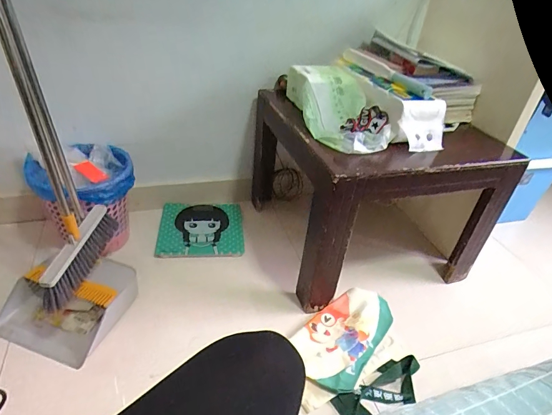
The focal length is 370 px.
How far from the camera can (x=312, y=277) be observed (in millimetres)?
955

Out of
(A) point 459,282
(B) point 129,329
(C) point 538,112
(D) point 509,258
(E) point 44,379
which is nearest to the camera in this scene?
(E) point 44,379

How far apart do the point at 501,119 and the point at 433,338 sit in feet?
2.096

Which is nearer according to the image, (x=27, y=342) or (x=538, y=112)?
(x=27, y=342)

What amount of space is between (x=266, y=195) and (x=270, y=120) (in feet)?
0.833

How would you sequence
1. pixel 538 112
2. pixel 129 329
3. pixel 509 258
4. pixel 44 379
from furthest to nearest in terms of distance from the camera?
pixel 509 258, pixel 538 112, pixel 129 329, pixel 44 379

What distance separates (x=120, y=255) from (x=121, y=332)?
23.8cm

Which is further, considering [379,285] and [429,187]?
[379,285]

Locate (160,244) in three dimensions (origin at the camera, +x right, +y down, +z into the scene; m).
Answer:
(-0.350, 0.112, 1.111)

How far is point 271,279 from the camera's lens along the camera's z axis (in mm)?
1082

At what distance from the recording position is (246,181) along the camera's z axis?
1275 mm

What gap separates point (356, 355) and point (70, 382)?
2.129 ft

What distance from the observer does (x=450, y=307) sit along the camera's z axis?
1113 millimetres

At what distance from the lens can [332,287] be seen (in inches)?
37.70

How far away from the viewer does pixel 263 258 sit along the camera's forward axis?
3.692 feet

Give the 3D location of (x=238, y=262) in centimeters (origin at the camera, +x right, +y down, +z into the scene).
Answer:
(-11.6, 16.7, 112.5)

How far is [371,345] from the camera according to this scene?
91.0cm

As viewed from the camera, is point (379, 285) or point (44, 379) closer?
point (44, 379)

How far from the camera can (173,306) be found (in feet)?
3.270

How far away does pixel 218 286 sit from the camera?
1.068 m

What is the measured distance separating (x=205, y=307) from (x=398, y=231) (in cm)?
68.0

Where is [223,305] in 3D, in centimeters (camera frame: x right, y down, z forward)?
(-14.7, 27.3, 102.7)

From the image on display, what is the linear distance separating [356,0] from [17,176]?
1.087 metres
